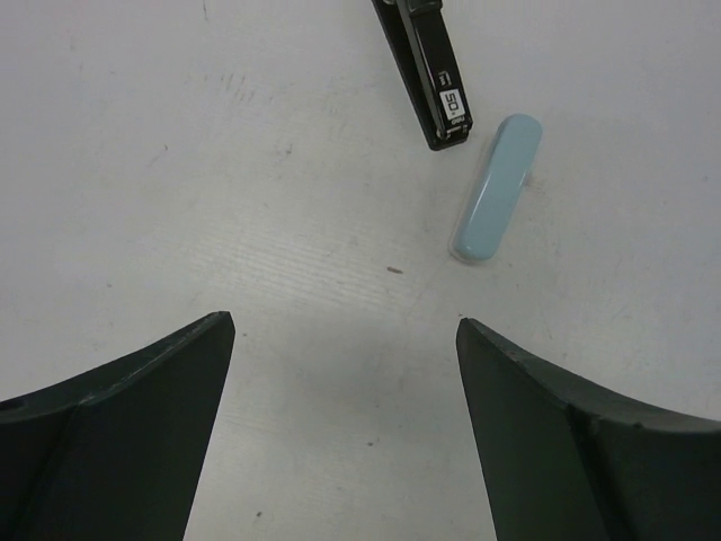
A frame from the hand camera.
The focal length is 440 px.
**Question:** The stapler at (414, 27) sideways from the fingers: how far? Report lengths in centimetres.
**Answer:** 4.0 cm to the right

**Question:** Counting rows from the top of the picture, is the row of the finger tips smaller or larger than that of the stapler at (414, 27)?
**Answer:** larger

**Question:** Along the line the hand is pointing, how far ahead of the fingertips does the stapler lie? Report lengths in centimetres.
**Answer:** 24.5 cm

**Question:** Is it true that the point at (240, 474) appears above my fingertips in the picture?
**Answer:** no

